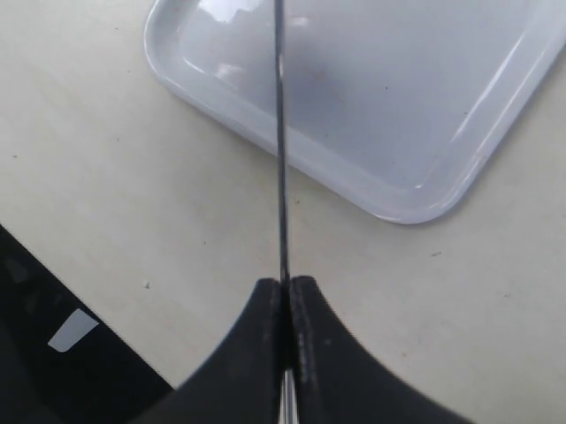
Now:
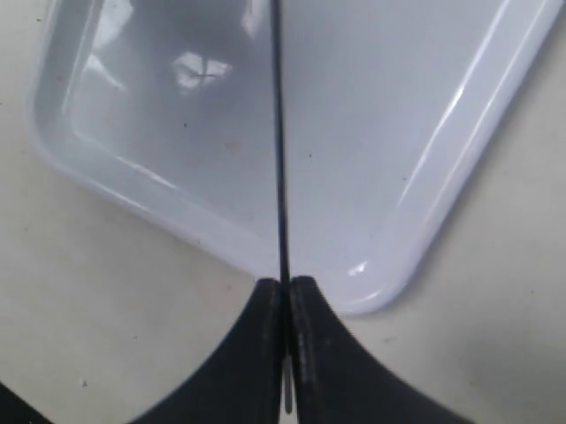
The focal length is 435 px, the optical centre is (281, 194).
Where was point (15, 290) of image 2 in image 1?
[98, 193]
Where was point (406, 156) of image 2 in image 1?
[467, 94]
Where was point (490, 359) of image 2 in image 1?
[522, 275]
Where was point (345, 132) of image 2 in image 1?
[417, 71]
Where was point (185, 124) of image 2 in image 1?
[279, 57]
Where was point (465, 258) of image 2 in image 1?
[508, 184]
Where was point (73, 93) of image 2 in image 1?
[186, 24]
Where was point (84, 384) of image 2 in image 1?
[146, 286]
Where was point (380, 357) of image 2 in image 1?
[425, 269]
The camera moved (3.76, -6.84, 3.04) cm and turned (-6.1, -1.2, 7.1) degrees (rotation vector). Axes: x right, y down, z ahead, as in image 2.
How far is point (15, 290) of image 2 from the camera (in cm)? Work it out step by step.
In image 1: (98, 193)
Lens distortion: small
With the camera's turn undone = (98, 193) rotated by (6.1, 1.2, -7.1) degrees = (106, 169)
Parallax in y = 169 - 290 = -121 px
Pixels from centre = 169 - 194 = -25 px
Depth = (focal length * move down - pixels from centre * move ahead) / parallax = (435 * (-6.84) - (-25) * 3.04) / (-121) = (-2975.4 - (-76)) / (-121) = -2899.4 / (-121) = 24.0 cm
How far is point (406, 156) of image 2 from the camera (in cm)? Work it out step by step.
In image 1: (467, 94)
Lens distortion: small
With the camera's turn undone = (467, 94) rotated by (6.1, 1.2, -7.1) degrees = (467, 19)
Parallax in y = 19 - 156 = -137 px
Pixels from centre = 19 - 194 = -175 px
Depth = (focal length * move down - pixels from centre * move ahead) / parallax = (435 * (-6.84) - (-175) * 3.04) / (-137) = (-2975.4 - (-532)) / (-137) = -2443.4 / (-137) = 17.8 cm
